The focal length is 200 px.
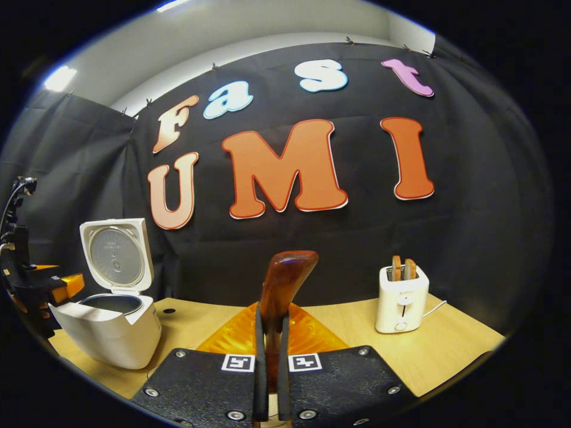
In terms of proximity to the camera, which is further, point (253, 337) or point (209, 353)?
point (253, 337)

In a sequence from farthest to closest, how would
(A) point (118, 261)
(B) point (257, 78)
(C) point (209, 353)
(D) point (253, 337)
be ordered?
(B) point (257, 78)
(A) point (118, 261)
(D) point (253, 337)
(C) point (209, 353)

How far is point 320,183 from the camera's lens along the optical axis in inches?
21.47

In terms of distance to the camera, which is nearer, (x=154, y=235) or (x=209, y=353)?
(x=209, y=353)

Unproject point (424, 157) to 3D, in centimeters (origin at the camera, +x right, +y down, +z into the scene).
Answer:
(46.7, -21.2, 47.9)

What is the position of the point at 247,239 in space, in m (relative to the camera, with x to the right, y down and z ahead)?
(-0.125, 0.094, 0.612)

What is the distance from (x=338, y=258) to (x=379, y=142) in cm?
43.3

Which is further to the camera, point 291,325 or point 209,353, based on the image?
point 291,325

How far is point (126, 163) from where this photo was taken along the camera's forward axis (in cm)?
77.9

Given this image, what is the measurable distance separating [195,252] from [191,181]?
0.311m

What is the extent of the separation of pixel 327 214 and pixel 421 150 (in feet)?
1.366

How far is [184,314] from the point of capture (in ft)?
1.941

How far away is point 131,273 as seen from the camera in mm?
391

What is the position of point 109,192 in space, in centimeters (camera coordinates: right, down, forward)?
(-95.6, -14.7, 69.8)

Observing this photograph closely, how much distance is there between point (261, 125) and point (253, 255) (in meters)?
0.504

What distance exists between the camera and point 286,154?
0.559m

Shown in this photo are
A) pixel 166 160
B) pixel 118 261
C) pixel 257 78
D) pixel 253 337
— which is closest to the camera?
pixel 253 337

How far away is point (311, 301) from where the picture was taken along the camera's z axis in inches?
23.83

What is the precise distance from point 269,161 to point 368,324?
2.068 feet

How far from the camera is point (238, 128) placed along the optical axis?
1.982ft

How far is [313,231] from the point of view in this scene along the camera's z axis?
0.569 metres

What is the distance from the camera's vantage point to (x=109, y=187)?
703 millimetres

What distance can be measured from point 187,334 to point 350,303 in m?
0.570
